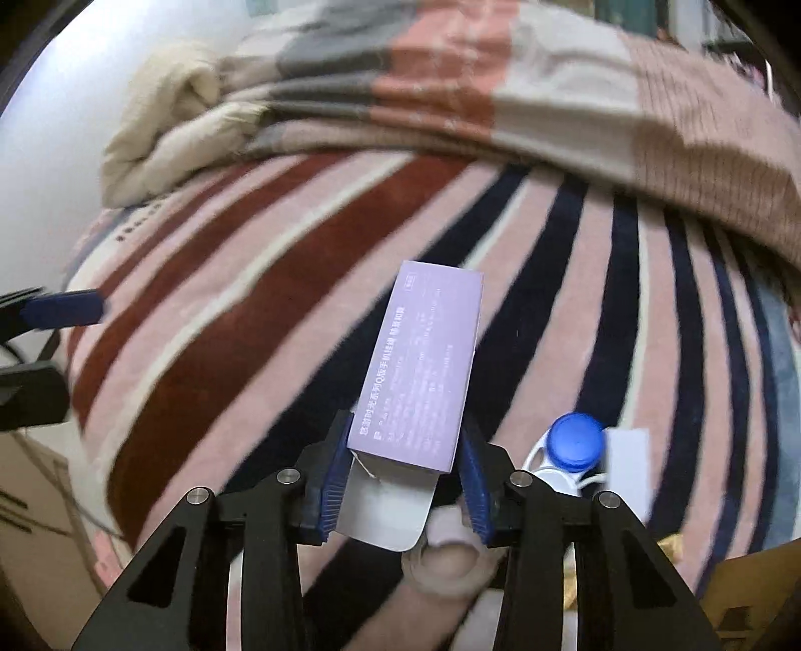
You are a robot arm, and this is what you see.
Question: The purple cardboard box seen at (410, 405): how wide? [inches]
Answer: 1.3 inches

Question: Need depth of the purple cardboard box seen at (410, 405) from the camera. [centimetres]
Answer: 9.8 centimetres

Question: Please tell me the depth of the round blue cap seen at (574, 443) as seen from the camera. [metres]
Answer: 0.125 metres

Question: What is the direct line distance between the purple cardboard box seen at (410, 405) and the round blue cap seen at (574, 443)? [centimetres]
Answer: 8.9 centimetres

